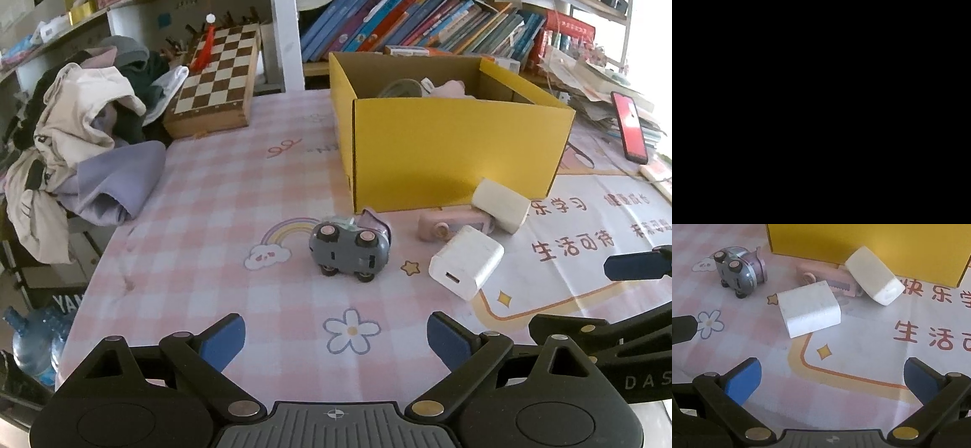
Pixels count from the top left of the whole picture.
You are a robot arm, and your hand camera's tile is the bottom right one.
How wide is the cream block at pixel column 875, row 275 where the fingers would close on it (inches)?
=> 1.2 in
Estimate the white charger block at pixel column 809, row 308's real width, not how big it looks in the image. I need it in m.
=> 0.051 m
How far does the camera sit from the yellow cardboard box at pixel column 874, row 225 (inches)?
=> 9.7 in
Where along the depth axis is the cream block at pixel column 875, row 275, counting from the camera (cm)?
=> 23.3 cm
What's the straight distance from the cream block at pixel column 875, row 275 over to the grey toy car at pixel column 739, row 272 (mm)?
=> 135 mm
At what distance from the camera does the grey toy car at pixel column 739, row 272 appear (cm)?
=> 24.2 cm
